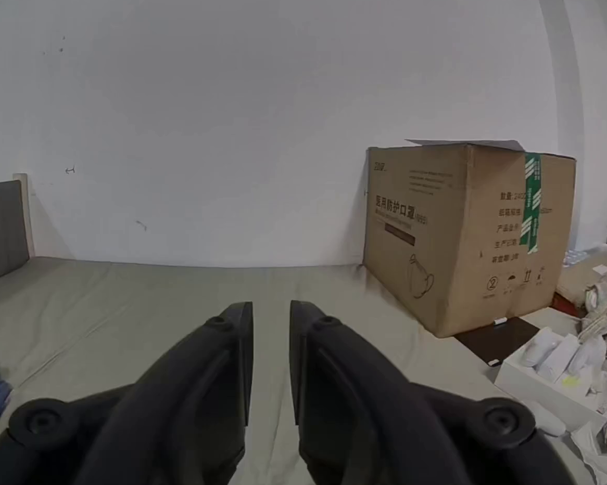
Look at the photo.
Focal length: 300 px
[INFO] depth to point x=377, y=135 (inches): 45.1
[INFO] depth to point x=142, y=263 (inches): 43.5
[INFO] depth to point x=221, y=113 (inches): 39.6
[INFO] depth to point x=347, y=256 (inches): 50.1
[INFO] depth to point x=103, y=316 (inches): 27.0
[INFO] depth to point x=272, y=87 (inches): 39.8
